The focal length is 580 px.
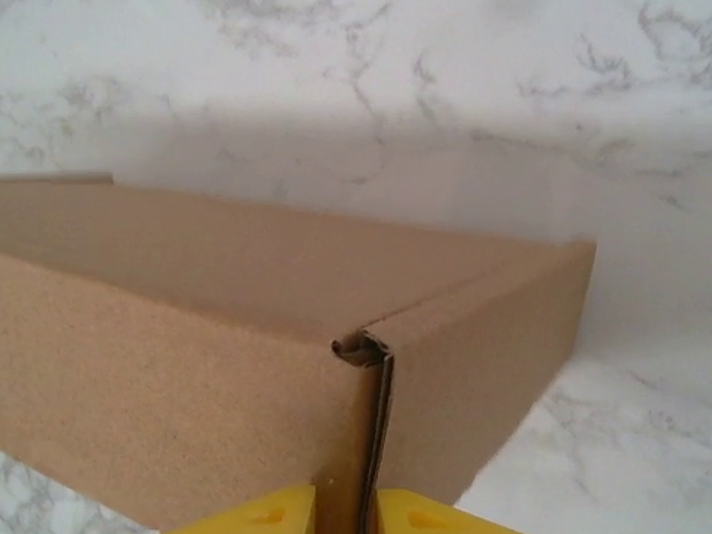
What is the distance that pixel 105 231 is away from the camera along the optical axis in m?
0.16

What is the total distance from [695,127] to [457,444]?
0.586 ft

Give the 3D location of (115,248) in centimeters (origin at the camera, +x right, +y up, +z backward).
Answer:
(-5.9, 0.4, -14.1)

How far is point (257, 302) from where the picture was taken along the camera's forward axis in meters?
0.10

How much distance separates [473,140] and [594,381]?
0.395 feet

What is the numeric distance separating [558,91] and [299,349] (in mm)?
218

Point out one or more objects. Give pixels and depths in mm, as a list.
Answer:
- box (140,334): 105 mm

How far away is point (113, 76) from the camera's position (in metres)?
0.42

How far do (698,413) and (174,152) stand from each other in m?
0.31

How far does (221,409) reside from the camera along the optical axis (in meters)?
0.10

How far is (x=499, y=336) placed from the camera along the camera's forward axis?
0.13 m

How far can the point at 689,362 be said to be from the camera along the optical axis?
208 mm

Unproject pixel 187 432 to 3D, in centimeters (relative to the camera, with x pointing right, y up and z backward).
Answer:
(-3.1, -3.1, -10.4)

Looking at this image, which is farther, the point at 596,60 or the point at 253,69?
the point at 253,69

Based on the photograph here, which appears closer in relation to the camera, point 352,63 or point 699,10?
point 699,10

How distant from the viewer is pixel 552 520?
0.702 ft

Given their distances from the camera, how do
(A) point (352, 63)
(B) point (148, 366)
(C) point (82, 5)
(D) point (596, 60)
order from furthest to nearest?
(C) point (82, 5) → (A) point (352, 63) → (D) point (596, 60) → (B) point (148, 366)

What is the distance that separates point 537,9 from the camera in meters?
0.27
